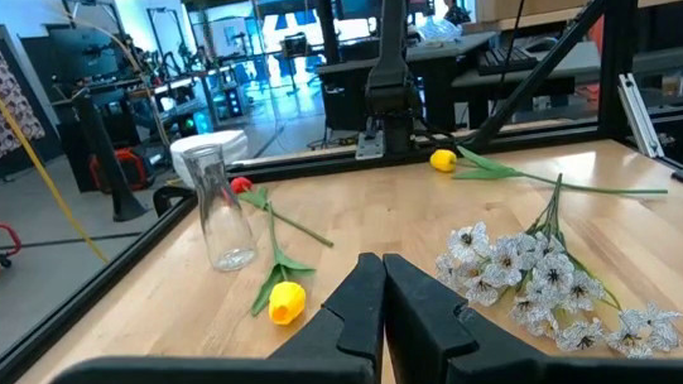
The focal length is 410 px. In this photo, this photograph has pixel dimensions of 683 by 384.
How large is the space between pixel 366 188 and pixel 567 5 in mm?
2349

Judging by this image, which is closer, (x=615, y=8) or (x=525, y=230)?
(x=525, y=230)

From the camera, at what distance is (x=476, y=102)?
120.9 cm

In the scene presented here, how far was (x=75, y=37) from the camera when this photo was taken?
4459 millimetres

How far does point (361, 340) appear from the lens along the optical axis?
6.2cm

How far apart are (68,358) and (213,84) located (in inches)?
200.86

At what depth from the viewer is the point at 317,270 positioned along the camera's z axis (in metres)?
0.45

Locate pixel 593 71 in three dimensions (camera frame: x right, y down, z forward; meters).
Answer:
(0.624, -0.298, 1.004)

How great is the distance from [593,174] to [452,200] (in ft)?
0.70

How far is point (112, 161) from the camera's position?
3503 mm

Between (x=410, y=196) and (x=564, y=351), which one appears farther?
(x=410, y=196)

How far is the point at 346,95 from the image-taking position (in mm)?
1414

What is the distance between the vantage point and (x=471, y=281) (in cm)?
32.3

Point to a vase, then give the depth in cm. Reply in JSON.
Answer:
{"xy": [221, 206], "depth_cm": 48.6}

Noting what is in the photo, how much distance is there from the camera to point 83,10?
4.78 m

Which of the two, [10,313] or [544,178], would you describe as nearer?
[544,178]

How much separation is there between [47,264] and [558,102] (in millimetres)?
3475

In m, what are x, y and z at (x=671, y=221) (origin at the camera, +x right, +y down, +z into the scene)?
(0.363, 0.033, 0.439)
